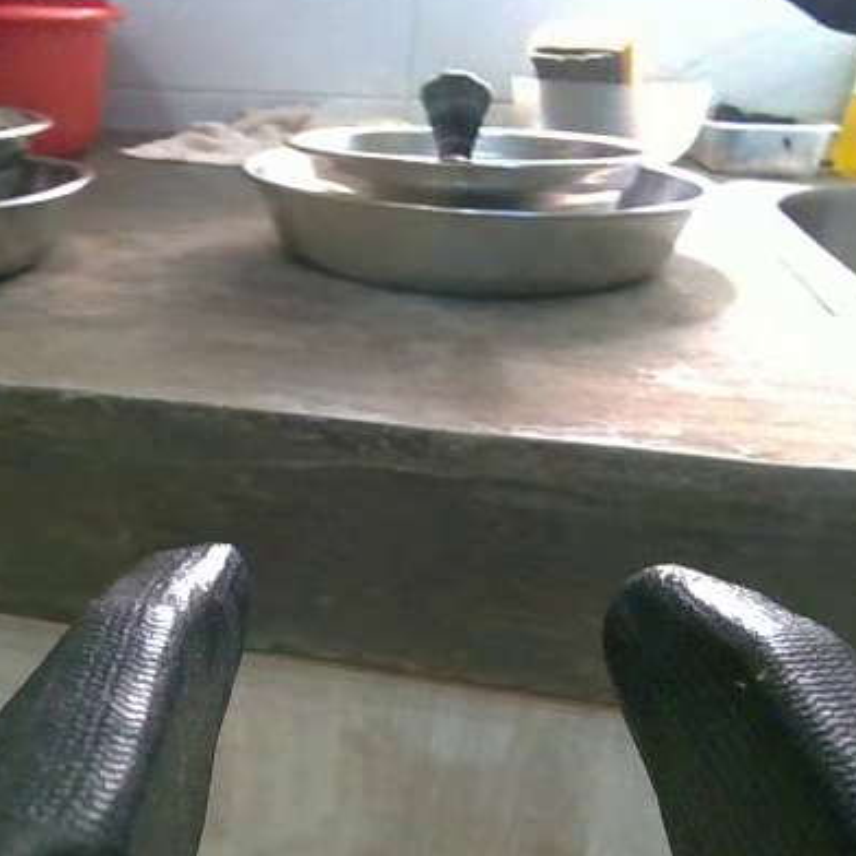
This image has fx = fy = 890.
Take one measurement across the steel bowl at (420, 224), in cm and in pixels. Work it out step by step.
True size ≈ 15.2 cm
Edges: (271, 217), (675, 236)
Size in pixels = √((675 − 271)² + (236 − 217)²) = 404 px
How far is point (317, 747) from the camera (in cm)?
30.6
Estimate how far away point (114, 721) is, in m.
0.065
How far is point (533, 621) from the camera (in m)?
0.235
